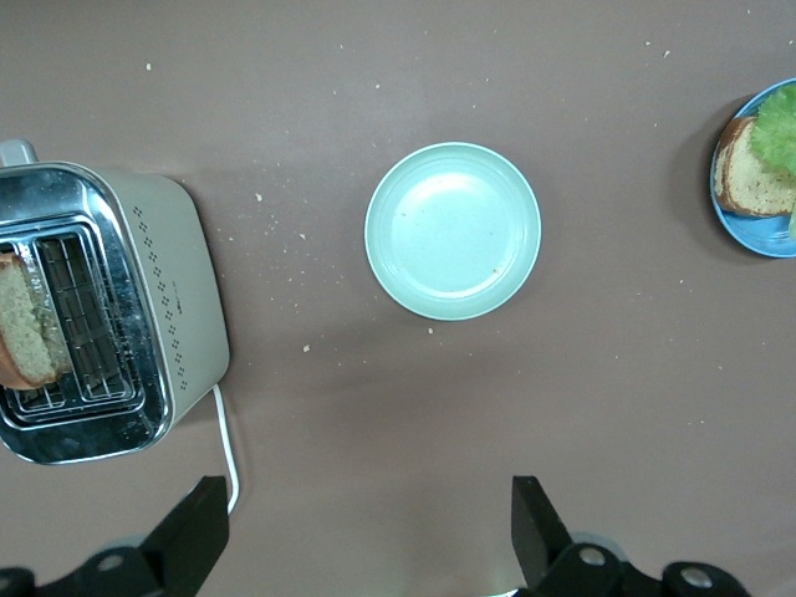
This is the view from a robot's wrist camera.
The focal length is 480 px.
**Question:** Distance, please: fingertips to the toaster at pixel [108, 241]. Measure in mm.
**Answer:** About 329 mm.

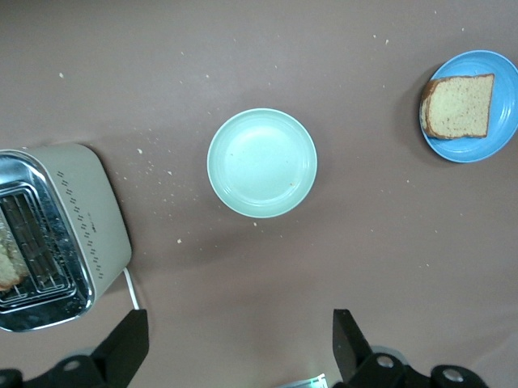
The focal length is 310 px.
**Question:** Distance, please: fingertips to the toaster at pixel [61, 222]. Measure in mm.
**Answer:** About 357 mm.

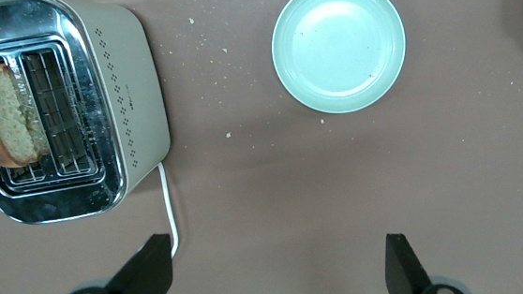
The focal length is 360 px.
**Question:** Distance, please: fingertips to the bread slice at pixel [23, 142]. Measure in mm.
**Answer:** About 355 mm.

